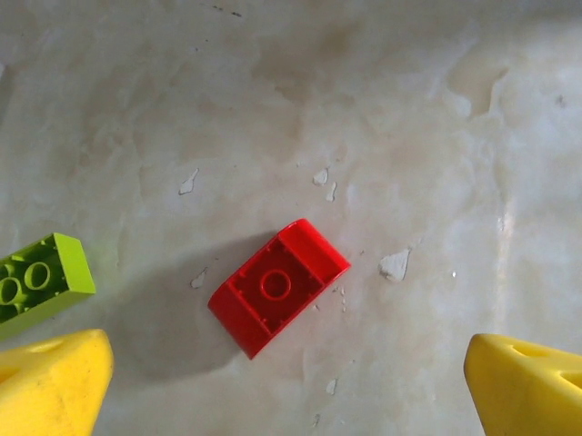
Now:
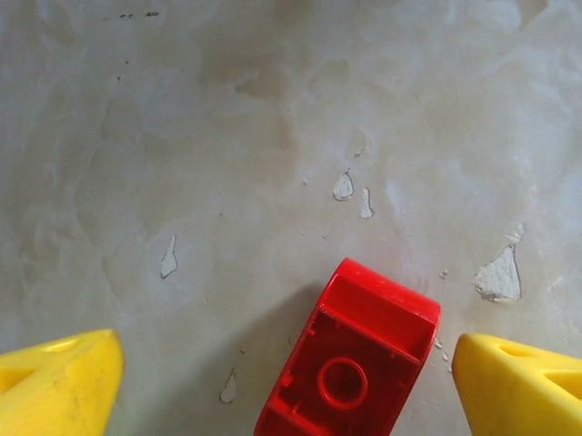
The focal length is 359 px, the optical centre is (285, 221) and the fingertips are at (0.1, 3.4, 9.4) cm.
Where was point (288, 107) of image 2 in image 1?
[305, 113]
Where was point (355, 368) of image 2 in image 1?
[286, 279]
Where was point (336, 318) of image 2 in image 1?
[285, 245]
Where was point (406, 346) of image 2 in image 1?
[320, 275]
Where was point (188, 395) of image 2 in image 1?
[169, 275]
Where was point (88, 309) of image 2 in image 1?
[118, 197]
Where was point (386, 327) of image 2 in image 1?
[313, 261]
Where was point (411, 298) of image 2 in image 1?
[334, 253]
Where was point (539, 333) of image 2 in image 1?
[404, 305]
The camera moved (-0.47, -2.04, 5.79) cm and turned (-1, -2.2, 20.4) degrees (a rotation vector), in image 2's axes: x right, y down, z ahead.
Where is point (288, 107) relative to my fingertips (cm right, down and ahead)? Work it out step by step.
Same point in image 1: (305, 113)
Lens distortion: small
Without the rotation = (305, 113) rotated by (1, 2.2, -20.4) degrees = (278, 104)
Parallax in x = 278 - 288 = -10 px
Pixels from centre = 278 - 285 = -7 px
Depth = (focal length * move right - pixels from centre * move ahead) / parallax = (359 * (-0.47) - (-7) * 5.79) / (-10) = (-168.73 - (-40.53)) / (-10) = -128.2 / (-10) = 12.8 cm
Right of the camera = (x - centre x) * depth / focal length = (288 - 285) * 12.8 / 359 = 0.1 cm
Down from the camera = (y - centre y) * depth / focal length = (107 - 221) * 12.8 / 359 = -4.1 cm
Offset = (right, down, depth) - fingertips = (0.1, -4.1, 12.8) - (0.1, 3.4, 9.4) = (0.0, -7.5, 3.4) cm
Between the fingers? no
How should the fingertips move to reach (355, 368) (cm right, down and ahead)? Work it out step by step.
Same point in image 1: (286, 279)
Lens distortion: small
Without the rotation = (286, 279) rotated by (1, 2.2, -20.4) degrees = (319, 266)
Parallax in y = 266 - 368 = -102 px
Pixels from centre = 266 - 221 = 45 px
Depth = (focal length * move down - pixels from centre * move ahead) / parallax = (359 * (-2.04) - 45 * 5.79) / (-102) = (-732.36 - 260.55) / (-102) = -992.91 / (-102) = 9.7 cm
Right of the camera = (x - centre x) * depth / focal length = (355 - 285) * 9.7 / 359 = 1.9 cm
Down from the camera = (y - centre y) * depth / focal length = (368 - 221) * 9.7 / 359 = 4.0 cm
Offset = (right, down, depth) - fingertips = (1.9, 4.0, 9.7) - (0.1, 3.4, 9.4) = (1.8, 0.6, 0.3) cm
Between the fingers? yes
